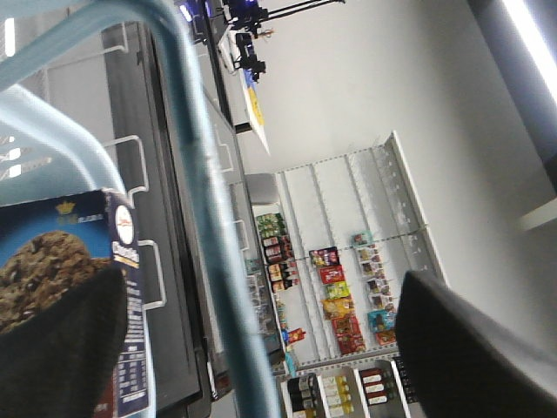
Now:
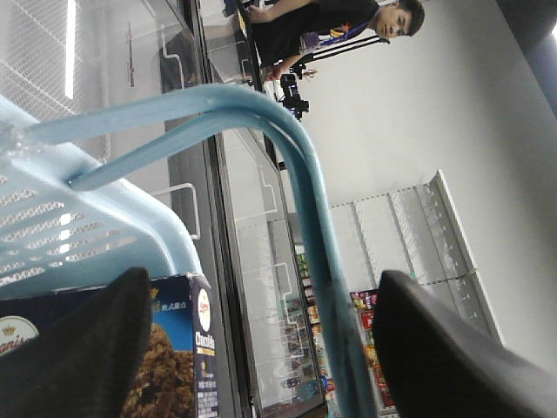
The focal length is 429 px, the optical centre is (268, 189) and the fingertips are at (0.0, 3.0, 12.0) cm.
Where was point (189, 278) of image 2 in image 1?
[104, 192]
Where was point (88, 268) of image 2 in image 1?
[3, 191]
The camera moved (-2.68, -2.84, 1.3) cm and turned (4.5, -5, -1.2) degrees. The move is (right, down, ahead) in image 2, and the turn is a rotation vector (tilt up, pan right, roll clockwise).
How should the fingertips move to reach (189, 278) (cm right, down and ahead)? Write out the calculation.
Same point in image 1: (104, 192)
Lens distortion: small
With the camera's turn undone = (104, 192) rotated by (-4.5, 5, 1.2) degrees = (145, 222)
Shift in y = 222 - 278 = -56 px
Pixels from centre = 222 - 189 = 33 px
Depth = (focal length * move down - pixels from centre * move ahead) / shift = (429 * (-2.84) - 33 * 1.3) / (-56) = (-1218.36 - 42.9) / (-56) = -1261.26 / (-56) = 22.5 cm
Right of the camera = (x - centre x) * depth / focal length = (189 - 268) * 22.5 / 429 = -4.1 cm
Down from the camera = (y - centre y) * depth / focal length = (278 - 189) * 22.5 / 429 = 4.7 cm
Offset = (right, down, depth) - fingertips = (-4.1, 4.7, 22.5) - (0.0, 3.0, 12.0) = (-4.1, 1.7, 10.5) cm
If I closed now, would that point be between the fingertips? no
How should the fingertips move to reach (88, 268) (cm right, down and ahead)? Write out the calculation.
Same point in image 1: (3, 191)
Lens distortion: small
With the camera's turn undone = (3, 191) rotated by (-4.5, 5, 1.2) degrees = (51, 219)
Shift in y = 219 - 268 = -49 px
Pixels from centre = 219 - 189 = 30 px
Depth = (focal length * move down - pixels from centre * move ahead) / shift = (429 * (-2.84) - 30 * 1.3) / (-49) = (-1218.36 - 39) / (-49) = -1257.36 / (-49) = 25.7 cm
Right of the camera = (x - centre x) * depth / focal length = (88 - 268) * 25.7 / 429 = -10.8 cm
Down from the camera = (y - centre y) * depth / focal length = (268 - 189) * 25.7 / 429 = 4.7 cm
Offset = (right, down, depth) - fingertips = (-10.8, 4.7, 25.7) - (0.0, 3.0, 12.0) = (-10.8, 1.7, 13.7) cm
If I closed now, would that point be between the fingertips? no
